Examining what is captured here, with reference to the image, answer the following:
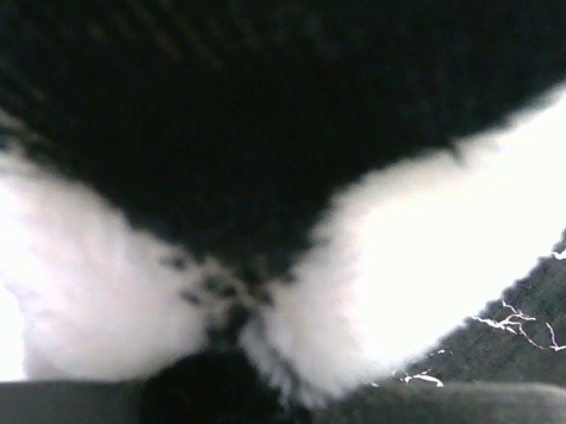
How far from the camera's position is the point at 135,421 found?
0.031 m

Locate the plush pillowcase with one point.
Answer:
(231, 97)

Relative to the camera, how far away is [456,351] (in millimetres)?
259

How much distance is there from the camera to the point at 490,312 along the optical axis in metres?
0.259

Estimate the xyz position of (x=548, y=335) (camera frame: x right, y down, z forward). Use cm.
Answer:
(15.1, 7.0, 27.1)

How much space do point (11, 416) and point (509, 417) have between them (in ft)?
0.114

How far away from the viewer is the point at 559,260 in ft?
0.862

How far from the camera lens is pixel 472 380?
0.265 meters

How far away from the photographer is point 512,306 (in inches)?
10.30

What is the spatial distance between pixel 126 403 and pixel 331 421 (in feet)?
0.048

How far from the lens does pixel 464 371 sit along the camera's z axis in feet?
0.860

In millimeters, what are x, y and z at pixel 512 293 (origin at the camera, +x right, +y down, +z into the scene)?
(124, 45, 260)

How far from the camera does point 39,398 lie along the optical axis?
31 millimetres
